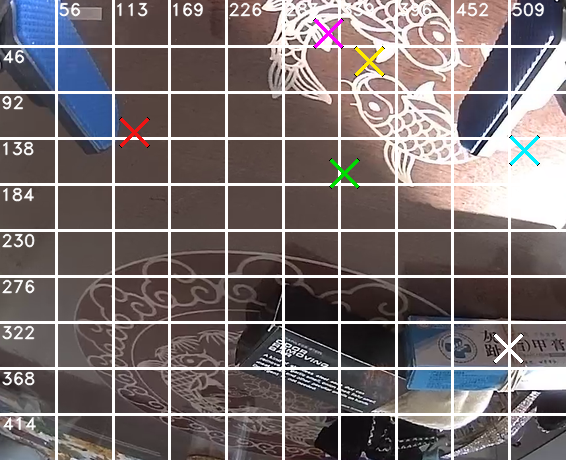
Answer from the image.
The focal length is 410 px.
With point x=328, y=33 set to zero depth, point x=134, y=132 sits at 3.9 cm.
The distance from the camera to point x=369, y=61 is 14.9 cm.
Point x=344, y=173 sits 18.4 cm from the camera.
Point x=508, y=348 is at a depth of 20.8 cm.
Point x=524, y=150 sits 15.9 cm from the camera.
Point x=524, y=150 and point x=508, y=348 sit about 12.0 cm from each other.
